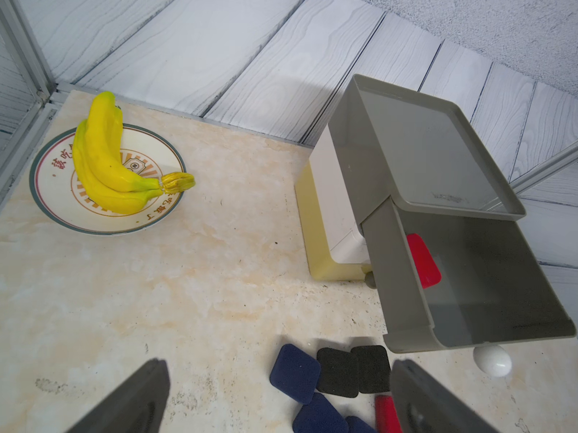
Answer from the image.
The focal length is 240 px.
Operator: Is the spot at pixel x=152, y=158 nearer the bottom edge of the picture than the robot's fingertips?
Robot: No
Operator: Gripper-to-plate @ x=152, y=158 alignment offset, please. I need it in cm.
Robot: Left 20.0 cm, up 0.2 cm
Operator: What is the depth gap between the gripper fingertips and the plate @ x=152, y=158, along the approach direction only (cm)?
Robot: About 34.9 cm
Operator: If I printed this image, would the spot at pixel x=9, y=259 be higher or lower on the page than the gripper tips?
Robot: Higher
